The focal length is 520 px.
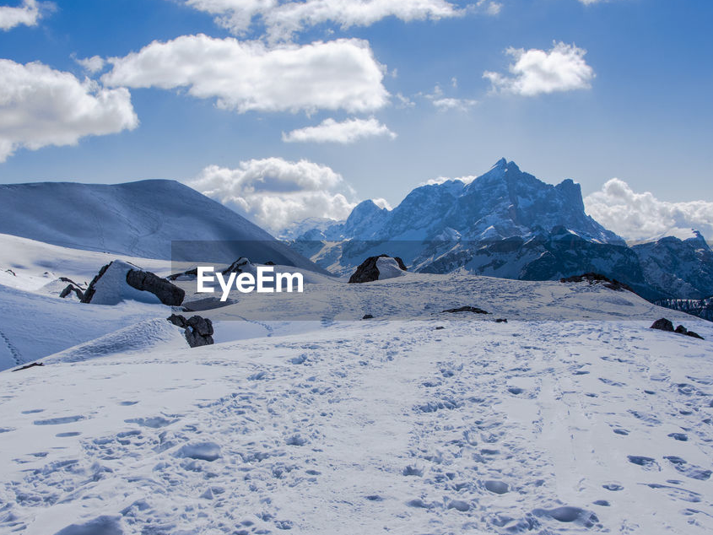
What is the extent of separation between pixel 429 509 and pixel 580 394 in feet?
15.1

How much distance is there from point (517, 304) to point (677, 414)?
1333cm

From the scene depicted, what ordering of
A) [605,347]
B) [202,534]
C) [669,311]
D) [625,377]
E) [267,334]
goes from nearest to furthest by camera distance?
[202,534] < [625,377] < [605,347] < [267,334] < [669,311]

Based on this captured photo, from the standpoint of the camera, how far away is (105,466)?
206 inches

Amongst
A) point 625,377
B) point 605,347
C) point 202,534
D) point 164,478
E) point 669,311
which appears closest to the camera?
point 202,534

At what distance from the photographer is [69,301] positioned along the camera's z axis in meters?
18.1

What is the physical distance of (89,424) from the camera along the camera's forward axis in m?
6.43

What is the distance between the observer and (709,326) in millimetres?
17849

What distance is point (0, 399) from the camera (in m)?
7.53

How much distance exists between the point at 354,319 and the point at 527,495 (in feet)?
45.4

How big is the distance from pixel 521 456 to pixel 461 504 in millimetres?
1378

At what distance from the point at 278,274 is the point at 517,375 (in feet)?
82.9

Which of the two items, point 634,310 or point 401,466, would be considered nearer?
point 401,466

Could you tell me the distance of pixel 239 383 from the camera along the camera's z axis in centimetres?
875

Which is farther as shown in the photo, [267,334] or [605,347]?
[267,334]

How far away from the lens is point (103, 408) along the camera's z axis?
7108 millimetres

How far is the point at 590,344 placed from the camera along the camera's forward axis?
1276 centimetres

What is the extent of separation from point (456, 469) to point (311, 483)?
1544 millimetres

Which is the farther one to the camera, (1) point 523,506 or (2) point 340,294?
(2) point 340,294

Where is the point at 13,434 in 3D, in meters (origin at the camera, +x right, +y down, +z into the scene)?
(-4.07, 1.99, 5.98)

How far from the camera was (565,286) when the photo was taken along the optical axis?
2370 cm

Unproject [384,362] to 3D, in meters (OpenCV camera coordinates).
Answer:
(0.56, 1.96, 10.69)

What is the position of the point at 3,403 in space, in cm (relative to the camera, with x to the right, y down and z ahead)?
(-512, 199, 731)
